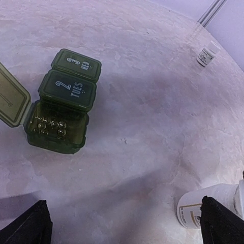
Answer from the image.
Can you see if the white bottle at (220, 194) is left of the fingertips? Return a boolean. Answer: False
